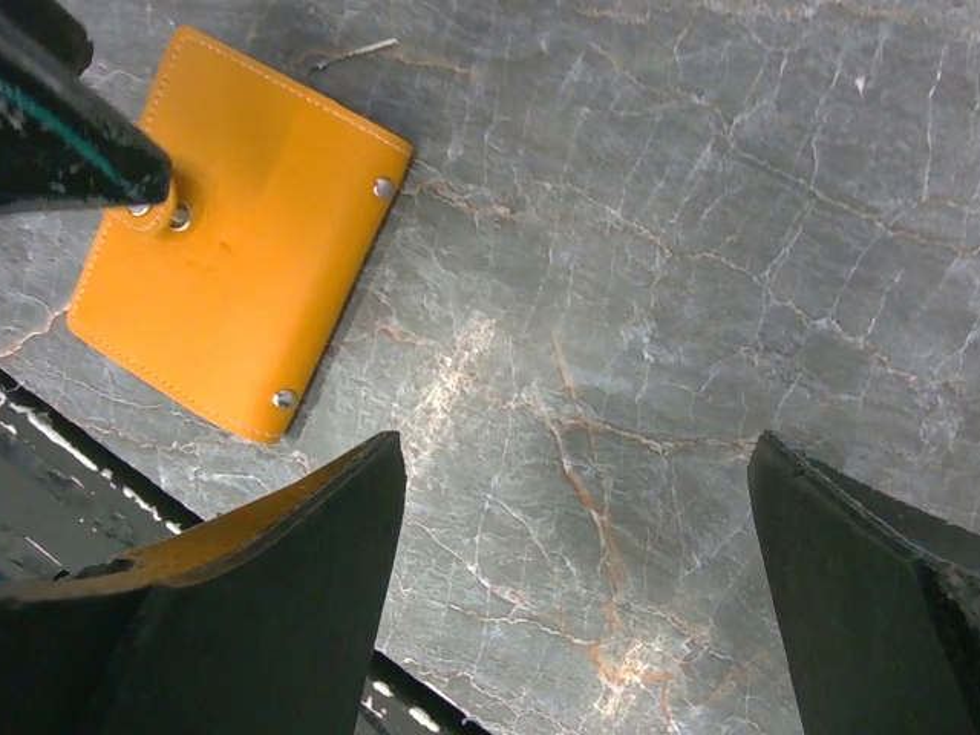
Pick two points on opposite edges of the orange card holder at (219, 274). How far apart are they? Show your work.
Real size ≈ 10.3 cm
Opposite edges: (159, 387), (298, 85)
Size in pixels = √((298 − 159)² + (387 − 85)²) = 332 px
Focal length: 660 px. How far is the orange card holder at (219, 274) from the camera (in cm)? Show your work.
Distance from the camera = focal length × real size ÷ size in pixels = 660 × 10.3 ÷ 332 = 20.5 cm
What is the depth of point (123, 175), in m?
0.14
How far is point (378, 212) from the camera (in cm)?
20.3
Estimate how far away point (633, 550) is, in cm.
19.8
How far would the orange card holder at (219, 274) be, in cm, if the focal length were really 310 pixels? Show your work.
Distance from the camera = focal length × real size ÷ size in pixels = 310 × 10.3 ÷ 332 = 9.6 cm
